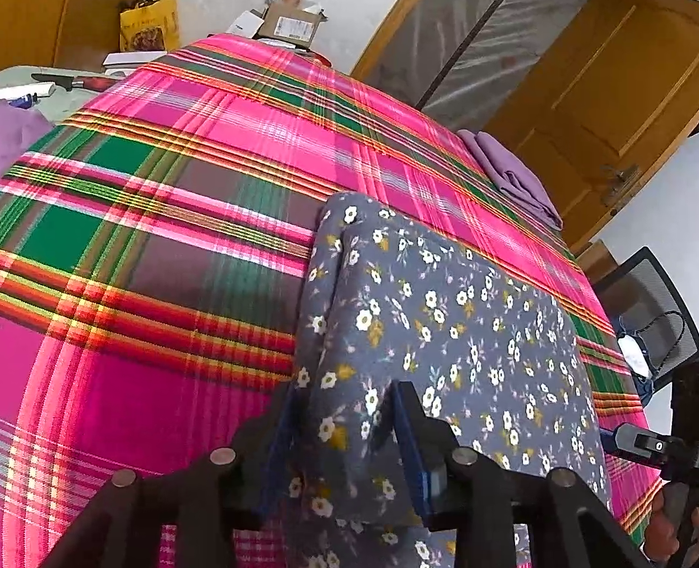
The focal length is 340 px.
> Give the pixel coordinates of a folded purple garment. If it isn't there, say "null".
(514, 174)
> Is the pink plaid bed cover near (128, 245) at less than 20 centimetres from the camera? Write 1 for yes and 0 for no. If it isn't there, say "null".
1
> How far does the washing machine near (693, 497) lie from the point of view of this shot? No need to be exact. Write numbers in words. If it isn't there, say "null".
null
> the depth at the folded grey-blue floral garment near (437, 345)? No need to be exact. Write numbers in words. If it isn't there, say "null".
fifteen centimetres
